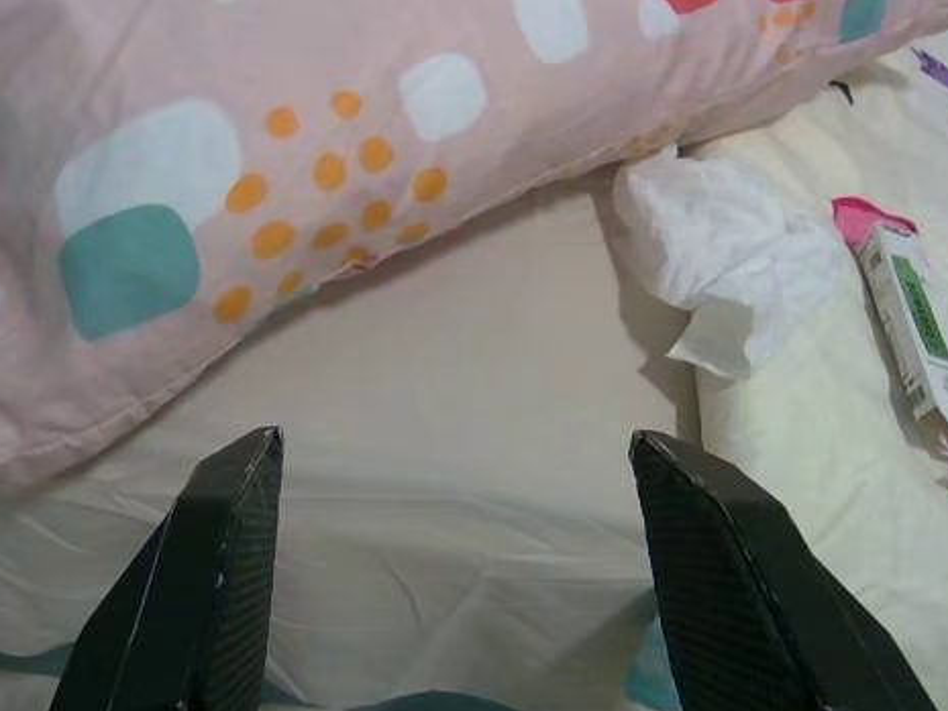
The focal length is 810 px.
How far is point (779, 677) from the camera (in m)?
0.071
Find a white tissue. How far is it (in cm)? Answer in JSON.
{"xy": [710, 243], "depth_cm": 41.7}
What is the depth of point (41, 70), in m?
0.296
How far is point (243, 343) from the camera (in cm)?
37.1
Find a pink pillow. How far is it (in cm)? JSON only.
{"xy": [176, 96], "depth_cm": 29.1}
